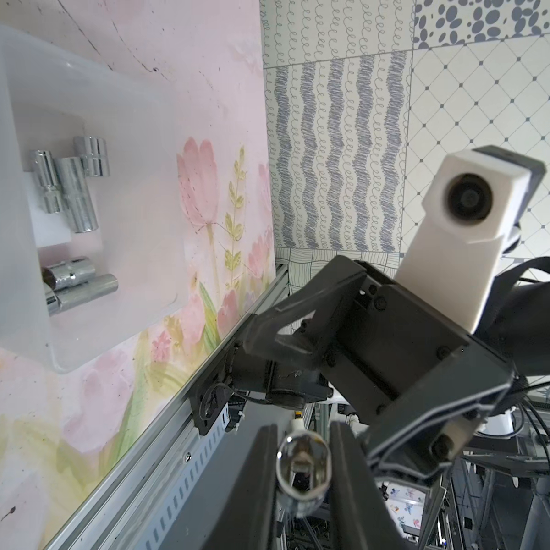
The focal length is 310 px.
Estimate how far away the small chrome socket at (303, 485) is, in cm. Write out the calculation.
True size: about 2.2 cm
Opposite edges: (303, 430), (303, 517)
Size in pixels = 517 - 430 = 87 px
Distance from the camera = focal length * true size / size in pixels = 310 * 2.2 / 87 = 7.8 cm
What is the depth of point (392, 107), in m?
0.586
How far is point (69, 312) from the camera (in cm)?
22.9
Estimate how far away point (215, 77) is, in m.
0.405
